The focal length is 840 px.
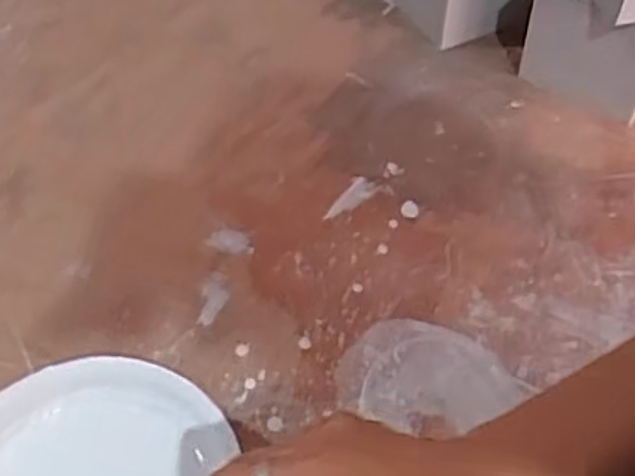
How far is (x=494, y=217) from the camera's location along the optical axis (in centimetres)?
65.9

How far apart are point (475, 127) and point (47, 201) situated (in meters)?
0.360

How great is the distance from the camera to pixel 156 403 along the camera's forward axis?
51.3cm

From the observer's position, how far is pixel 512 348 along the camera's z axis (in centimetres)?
58.5

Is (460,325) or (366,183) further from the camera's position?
(366,183)

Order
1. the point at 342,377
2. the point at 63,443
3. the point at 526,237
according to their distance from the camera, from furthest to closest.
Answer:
1. the point at 526,237
2. the point at 342,377
3. the point at 63,443

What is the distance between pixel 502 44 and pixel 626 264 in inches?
10.69

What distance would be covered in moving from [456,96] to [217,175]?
22.4 centimetres

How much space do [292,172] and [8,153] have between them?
0.235 meters

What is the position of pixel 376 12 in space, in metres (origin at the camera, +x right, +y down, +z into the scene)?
(0.059, -0.224, 0.820)

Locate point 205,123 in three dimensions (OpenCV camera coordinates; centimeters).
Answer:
(-9.6, -9.9, 71.8)

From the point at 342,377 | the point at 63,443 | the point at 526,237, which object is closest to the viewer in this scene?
the point at 63,443

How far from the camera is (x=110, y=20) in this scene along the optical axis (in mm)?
778

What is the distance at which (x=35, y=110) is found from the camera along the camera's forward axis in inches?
27.95

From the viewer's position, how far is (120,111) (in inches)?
28.23

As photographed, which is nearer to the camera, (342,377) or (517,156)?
(342,377)

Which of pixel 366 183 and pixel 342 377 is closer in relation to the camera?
pixel 342 377

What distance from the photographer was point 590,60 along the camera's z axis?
679 mm

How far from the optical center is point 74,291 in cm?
61.8

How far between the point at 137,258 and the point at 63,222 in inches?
2.72

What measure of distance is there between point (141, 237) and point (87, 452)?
0.197m

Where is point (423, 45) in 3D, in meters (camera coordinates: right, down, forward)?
(0.101, -0.185, 0.791)

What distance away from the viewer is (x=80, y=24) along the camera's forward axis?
77.6cm
